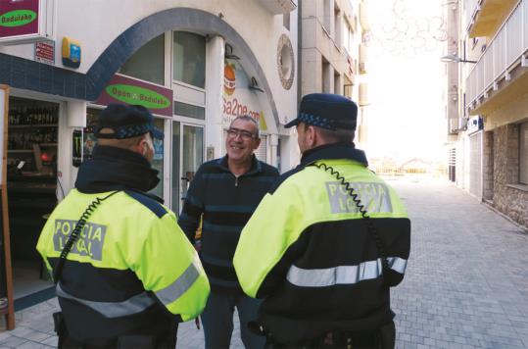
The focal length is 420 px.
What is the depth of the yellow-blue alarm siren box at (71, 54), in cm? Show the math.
Edge pixels: (69, 38), (68, 67)
Real span ≈ 35.3 cm
Span in the image = √((69 − 68)² + (67 − 38)²) = 29 px
Distance from the camera = focal length × real span ÷ span in the image = 420 × 35.3 ÷ 29 = 511.2 cm
